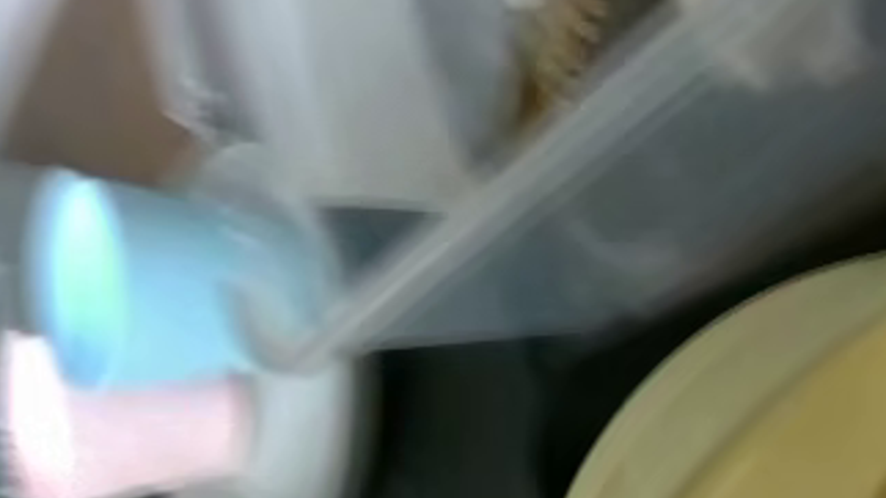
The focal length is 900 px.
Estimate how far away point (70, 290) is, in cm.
34.0
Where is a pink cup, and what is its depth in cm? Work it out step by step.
Position in the image: (111, 449)
Edges: (4, 420), (234, 467)
Span in the image = √((234 - 4)² + (467 - 420)²) = 235 px
Physical span ≈ 10.0 cm
Depth = focal length · physical span / span in the image = 900 · 10.0 / 235 = 38.3 cm
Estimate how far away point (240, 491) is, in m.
0.420
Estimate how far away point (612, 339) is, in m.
0.255
